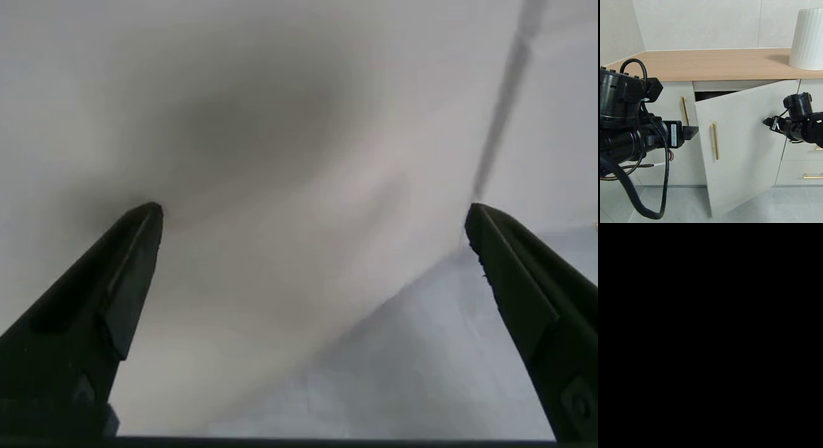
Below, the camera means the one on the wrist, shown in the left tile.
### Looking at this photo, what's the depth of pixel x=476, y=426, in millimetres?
590 millimetres.

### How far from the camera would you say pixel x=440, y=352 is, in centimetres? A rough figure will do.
63 centimetres.

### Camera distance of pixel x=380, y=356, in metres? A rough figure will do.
0.66 metres.

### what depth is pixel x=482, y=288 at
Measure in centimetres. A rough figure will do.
64 centimetres.

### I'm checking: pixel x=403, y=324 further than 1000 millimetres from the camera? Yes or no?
No.

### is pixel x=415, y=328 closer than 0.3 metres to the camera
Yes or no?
No.

